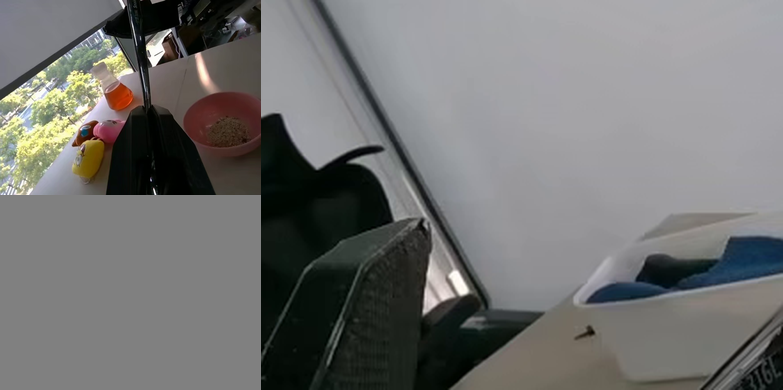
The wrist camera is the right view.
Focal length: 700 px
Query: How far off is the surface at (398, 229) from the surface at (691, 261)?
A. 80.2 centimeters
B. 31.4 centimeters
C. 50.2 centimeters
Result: C
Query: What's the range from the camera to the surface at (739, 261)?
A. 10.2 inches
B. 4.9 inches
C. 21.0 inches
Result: C
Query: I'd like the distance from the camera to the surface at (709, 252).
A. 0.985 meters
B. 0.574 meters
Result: B
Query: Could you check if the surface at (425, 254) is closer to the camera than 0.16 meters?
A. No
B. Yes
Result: B
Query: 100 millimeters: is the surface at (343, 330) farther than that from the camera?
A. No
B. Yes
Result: A
